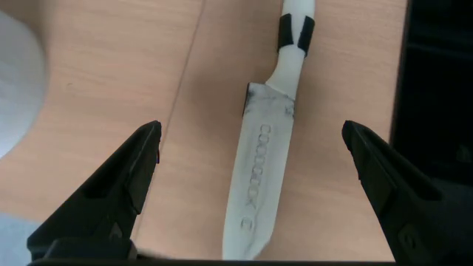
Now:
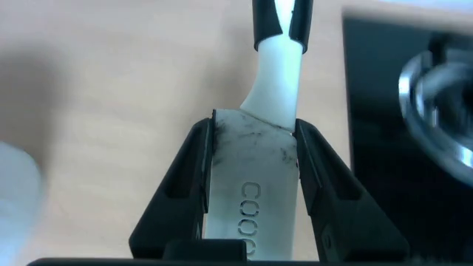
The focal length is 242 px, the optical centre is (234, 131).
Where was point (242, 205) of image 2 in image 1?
moved
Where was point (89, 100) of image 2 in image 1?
out of view
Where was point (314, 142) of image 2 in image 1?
on the gripper
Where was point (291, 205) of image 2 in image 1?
on the gripper
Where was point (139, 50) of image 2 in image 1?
out of view
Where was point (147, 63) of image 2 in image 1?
out of view
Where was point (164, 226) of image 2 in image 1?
on the gripper
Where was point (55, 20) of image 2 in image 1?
out of view
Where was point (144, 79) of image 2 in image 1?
out of view
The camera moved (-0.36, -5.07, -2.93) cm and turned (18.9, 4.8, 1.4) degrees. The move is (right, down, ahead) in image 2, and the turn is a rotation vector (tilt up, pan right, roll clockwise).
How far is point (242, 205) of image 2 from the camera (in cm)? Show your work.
Same point in image 1: it moved, so can't triangulate
Estimated depth: about 11.1 cm
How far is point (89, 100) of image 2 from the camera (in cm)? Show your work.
Same point in image 1: out of view, so can't triangulate
Estimated depth: about 30.0 cm
